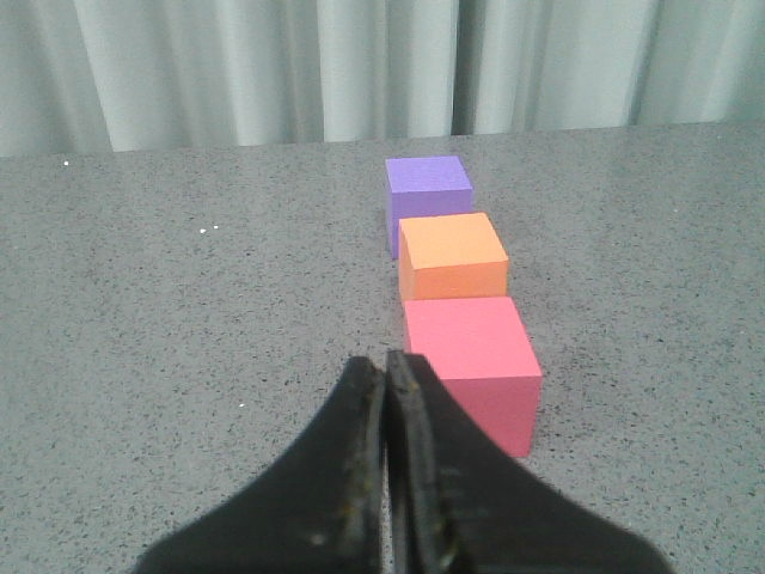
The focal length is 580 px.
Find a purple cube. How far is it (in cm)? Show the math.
Position in the image: (426, 185)
Edge pixels: (387, 208), (471, 205)
Span in pixels = √((471 − 387)² + (208 − 205)²) = 84 px
Actual span ≈ 6.3 cm
Depth = focal length × actual span / span in pixels = 580 × 6.3 / 84 = 43.5 cm
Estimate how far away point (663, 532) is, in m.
0.275
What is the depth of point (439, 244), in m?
0.368
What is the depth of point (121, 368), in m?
0.367
